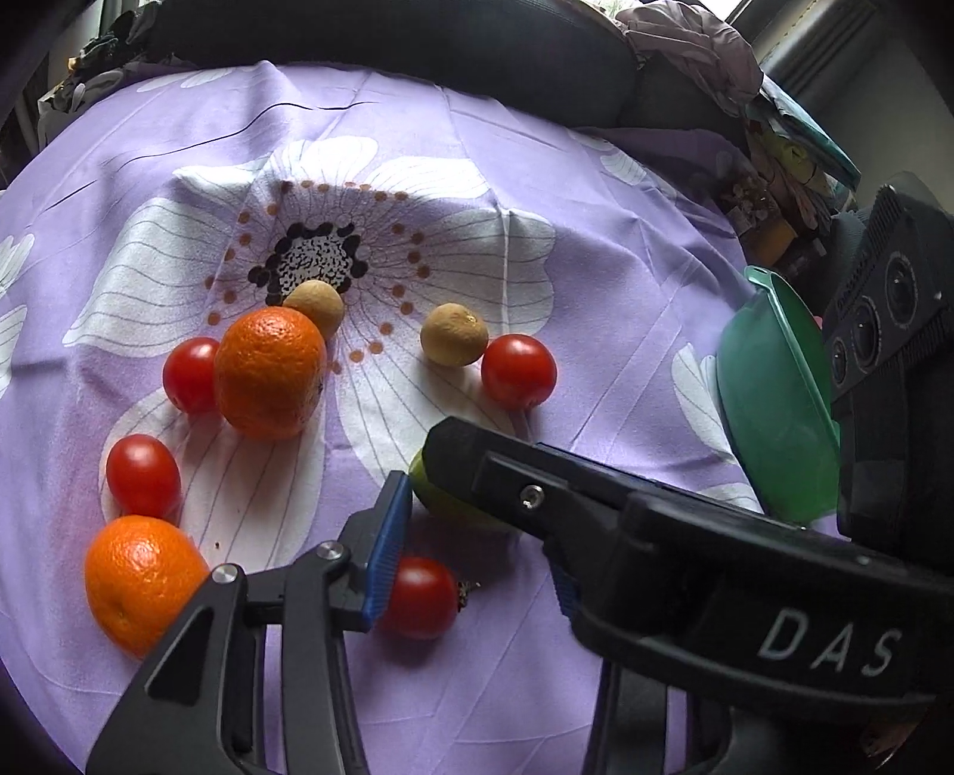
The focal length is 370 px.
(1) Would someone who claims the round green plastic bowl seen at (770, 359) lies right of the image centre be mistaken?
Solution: no
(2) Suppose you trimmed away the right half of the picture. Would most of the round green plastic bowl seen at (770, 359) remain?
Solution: no
